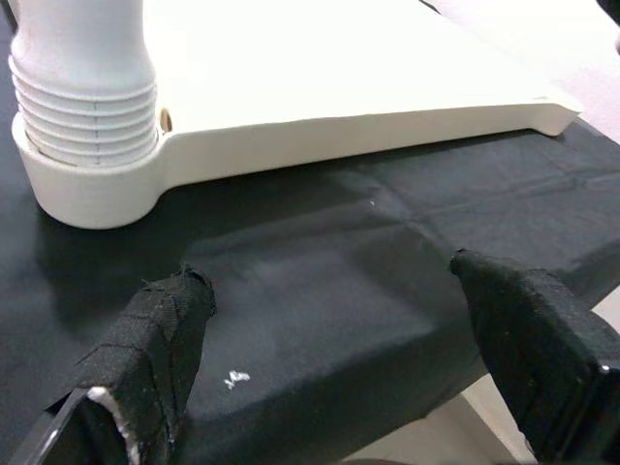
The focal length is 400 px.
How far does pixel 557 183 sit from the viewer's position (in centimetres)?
37.2

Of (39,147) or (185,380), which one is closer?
(185,380)

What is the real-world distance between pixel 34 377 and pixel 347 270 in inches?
5.66

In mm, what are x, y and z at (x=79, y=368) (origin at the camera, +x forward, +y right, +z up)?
(63, -38, -22)

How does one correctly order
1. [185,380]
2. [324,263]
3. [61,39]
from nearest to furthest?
[185,380], [61,39], [324,263]

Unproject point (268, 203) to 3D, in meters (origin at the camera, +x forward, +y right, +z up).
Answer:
(0.231, -0.026, 0.017)

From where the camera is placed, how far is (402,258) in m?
0.235

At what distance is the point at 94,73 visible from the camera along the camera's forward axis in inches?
5.60

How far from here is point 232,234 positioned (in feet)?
0.683

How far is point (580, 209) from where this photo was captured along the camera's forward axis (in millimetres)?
346

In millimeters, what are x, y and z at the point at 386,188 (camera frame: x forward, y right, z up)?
(280, 52, 32)

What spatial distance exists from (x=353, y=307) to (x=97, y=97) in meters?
0.144

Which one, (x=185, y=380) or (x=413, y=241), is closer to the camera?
(x=185, y=380)

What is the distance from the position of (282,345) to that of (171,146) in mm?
108

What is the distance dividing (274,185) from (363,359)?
117 millimetres

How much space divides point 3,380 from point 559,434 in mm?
164

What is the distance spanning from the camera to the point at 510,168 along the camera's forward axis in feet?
1.206

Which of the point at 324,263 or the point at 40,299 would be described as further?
the point at 324,263

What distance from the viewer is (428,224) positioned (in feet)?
0.870

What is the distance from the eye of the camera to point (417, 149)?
33.6 cm

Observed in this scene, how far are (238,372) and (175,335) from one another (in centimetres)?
9.2

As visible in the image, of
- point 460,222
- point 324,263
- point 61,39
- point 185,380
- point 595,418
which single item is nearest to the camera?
point 595,418

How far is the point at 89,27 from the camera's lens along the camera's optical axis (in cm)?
13.4
